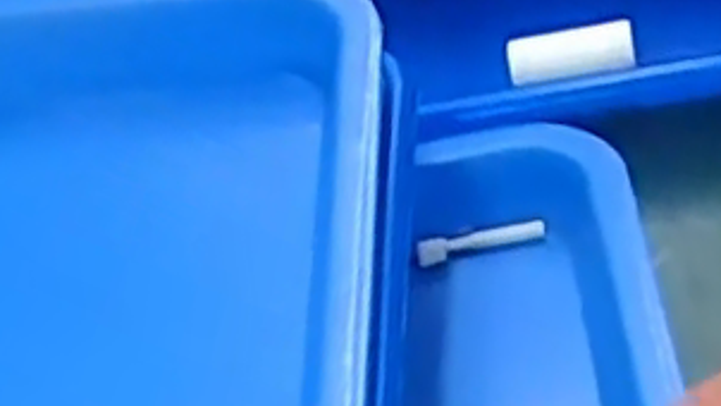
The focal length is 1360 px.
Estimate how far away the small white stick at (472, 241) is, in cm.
41.4
